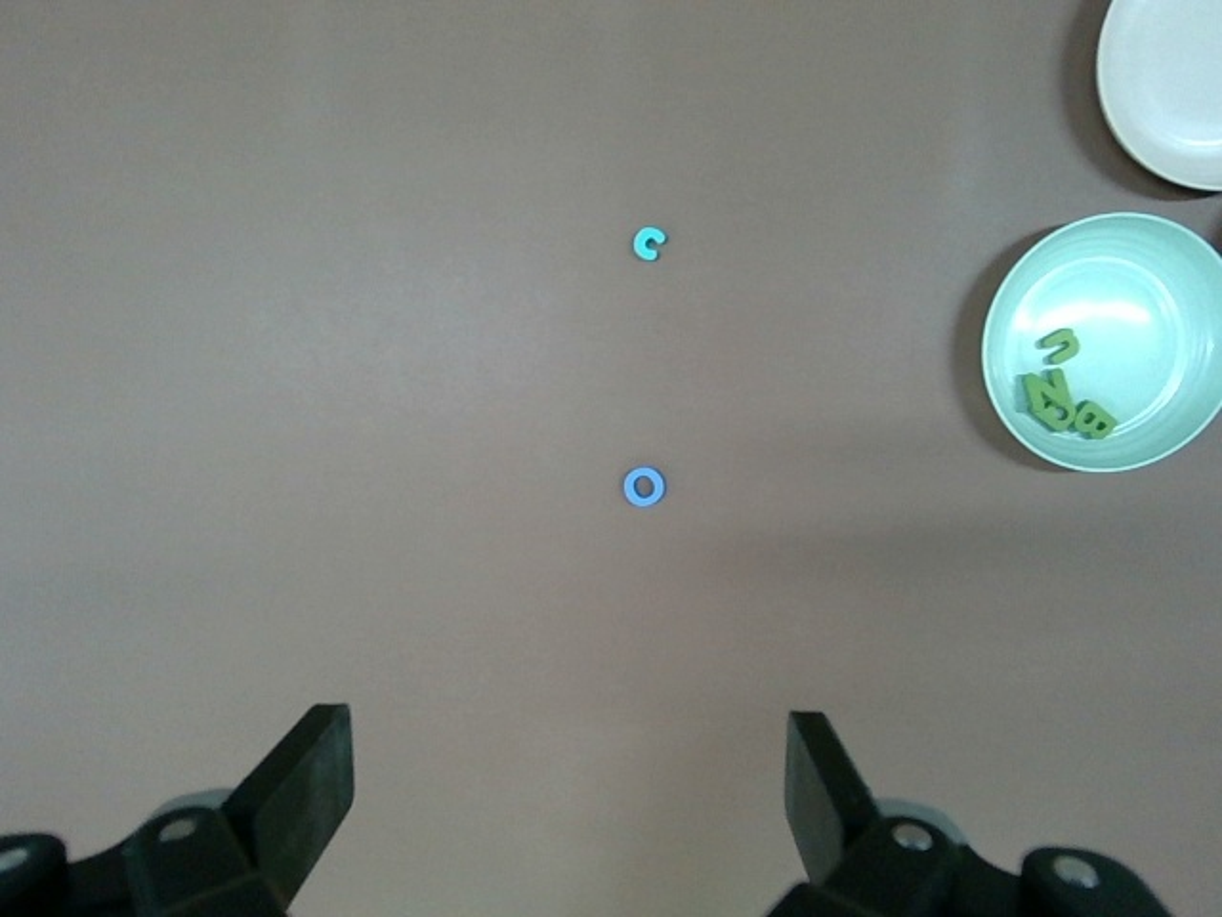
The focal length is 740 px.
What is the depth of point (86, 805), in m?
0.677
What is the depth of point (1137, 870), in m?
0.647
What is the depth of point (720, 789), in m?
0.652
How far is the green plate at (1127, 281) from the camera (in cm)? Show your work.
Physical size ≈ 19.6 cm
Edges: (1101, 216), (1101, 470)
Size in pixels = 470 − 216 = 254 px
Distance from the camera = focal length × physical size / size in pixels = 740 × 19.6 / 254 = 57.1 cm
